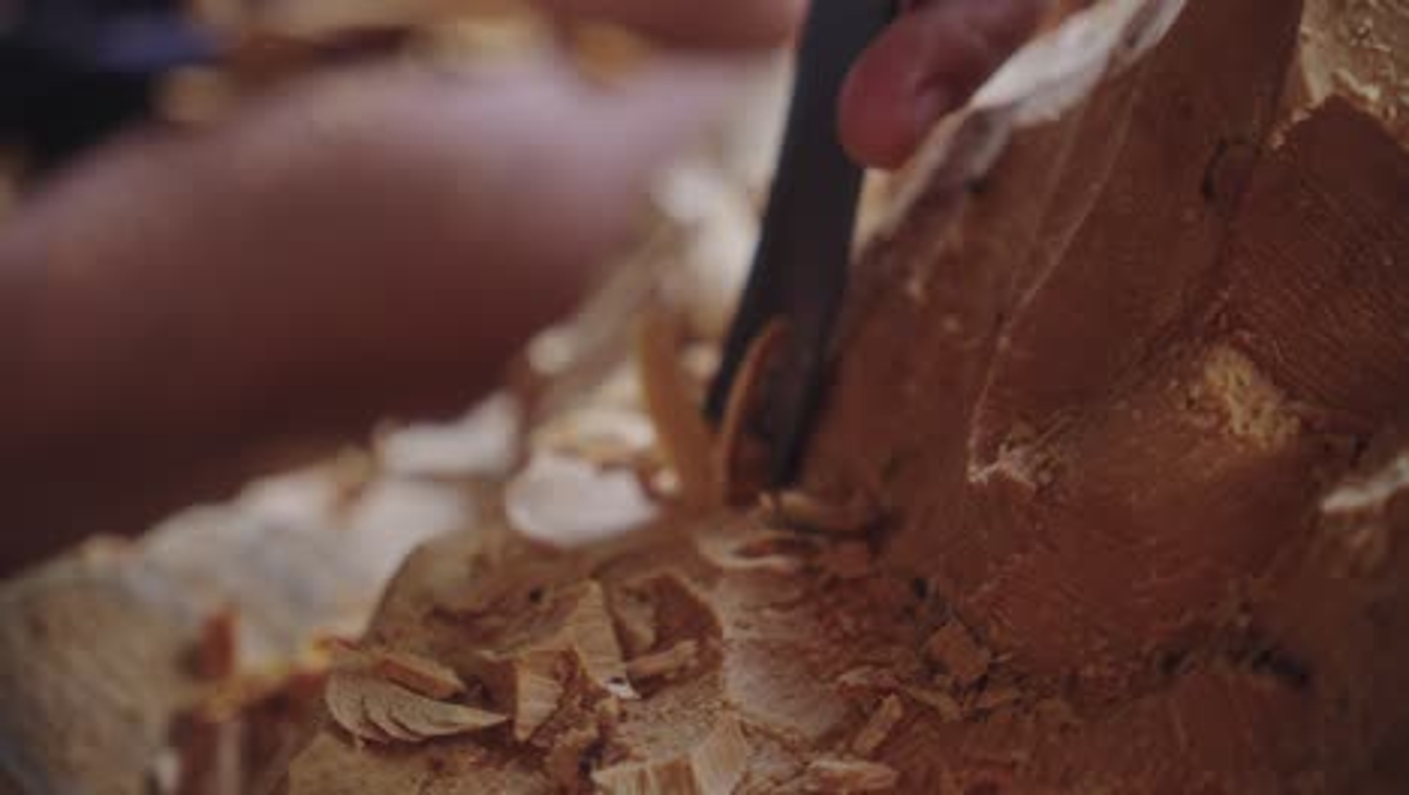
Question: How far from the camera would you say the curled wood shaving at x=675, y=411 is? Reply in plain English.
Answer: Seen from the camera, the curled wood shaving at x=675, y=411 lies at a depth of 41 centimetres.

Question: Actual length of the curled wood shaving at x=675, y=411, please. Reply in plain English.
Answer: Along its longest axis, the curled wood shaving at x=675, y=411 measures 4 centimetres.

